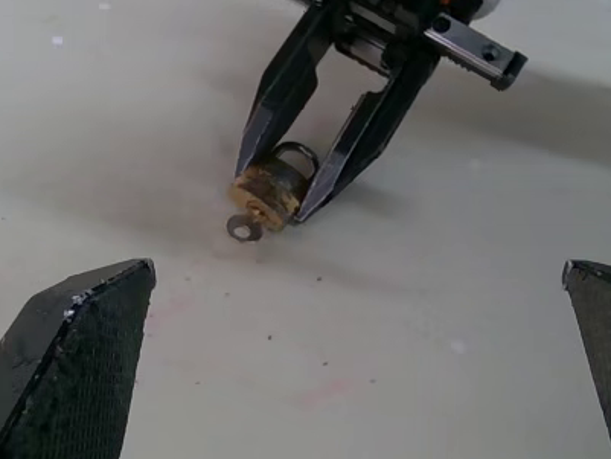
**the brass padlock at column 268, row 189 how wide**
24 mm

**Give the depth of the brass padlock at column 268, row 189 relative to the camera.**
214 mm

